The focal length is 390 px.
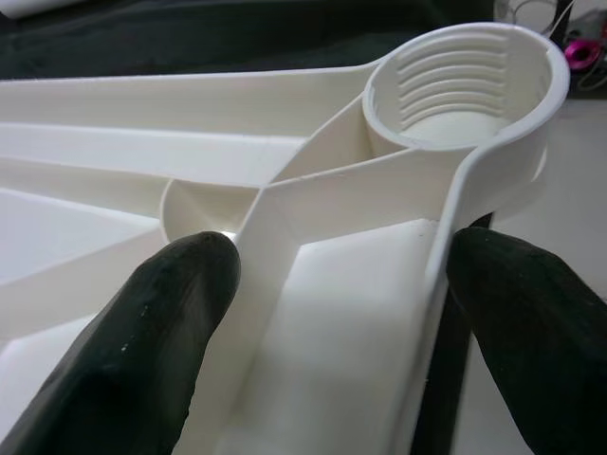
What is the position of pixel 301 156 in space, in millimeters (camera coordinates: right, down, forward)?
(-3, -24, 139)

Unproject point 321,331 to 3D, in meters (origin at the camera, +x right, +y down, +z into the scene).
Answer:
(0.004, 0.035, 0.126)

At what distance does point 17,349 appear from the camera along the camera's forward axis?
0.16 metres

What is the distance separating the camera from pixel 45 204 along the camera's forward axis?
0.21 m

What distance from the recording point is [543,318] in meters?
0.07

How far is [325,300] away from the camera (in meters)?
0.13

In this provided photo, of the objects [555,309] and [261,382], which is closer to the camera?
[555,309]

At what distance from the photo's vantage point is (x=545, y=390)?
0.208ft

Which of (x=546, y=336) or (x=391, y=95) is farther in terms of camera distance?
(x=391, y=95)

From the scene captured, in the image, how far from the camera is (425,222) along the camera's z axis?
0.13 m

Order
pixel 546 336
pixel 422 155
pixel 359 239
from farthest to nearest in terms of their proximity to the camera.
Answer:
pixel 359 239 > pixel 422 155 > pixel 546 336

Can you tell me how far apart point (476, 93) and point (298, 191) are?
6.9 cm

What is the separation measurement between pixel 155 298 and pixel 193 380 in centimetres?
2.2

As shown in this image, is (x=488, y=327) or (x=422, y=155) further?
(x=422, y=155)

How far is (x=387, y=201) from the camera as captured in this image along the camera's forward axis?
4.98 inches

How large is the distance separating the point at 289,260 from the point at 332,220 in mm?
22

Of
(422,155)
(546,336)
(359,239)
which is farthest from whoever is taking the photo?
(359,239)

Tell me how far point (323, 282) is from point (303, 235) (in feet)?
0.07

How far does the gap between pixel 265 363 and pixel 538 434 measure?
7.9cm

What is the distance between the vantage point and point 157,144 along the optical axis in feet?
0.73

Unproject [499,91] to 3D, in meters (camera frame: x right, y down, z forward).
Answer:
(0.062, -0.043, 0.126)

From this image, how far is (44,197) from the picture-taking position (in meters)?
0.22

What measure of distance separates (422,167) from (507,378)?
5.7 cm
